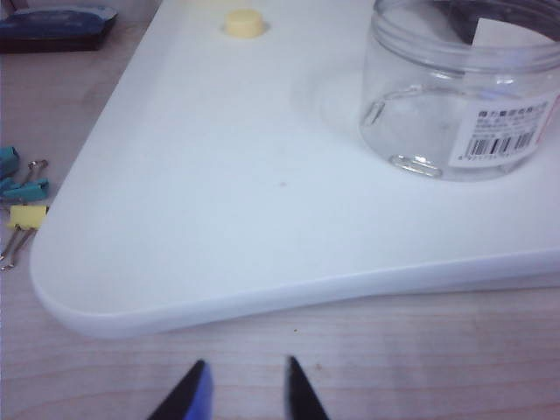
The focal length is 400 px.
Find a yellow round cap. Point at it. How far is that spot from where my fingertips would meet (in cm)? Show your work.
Where the fingertips would meet: at (248, 370), depth ≈ 9.5 cm
Yellow round cap: at (243, 23), depth ≈ 33.4 cm
Ahead = object depth − fingertip depth = 33.4 − 9.5 = 23.9 cm
Right of the fingertips ≈ -2.7 cm
Down from the fingertips ≈ -19.5 cm
Straight-line distance = √(ahead² + right² + down²) = √(23.9² + (-2.7)² + (-19.5)²) = 31.0 cm
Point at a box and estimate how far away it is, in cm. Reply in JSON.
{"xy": [464, 87], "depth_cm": 17.2}
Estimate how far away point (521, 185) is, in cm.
19.8
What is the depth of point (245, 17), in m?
0.34
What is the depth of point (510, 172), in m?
0.20
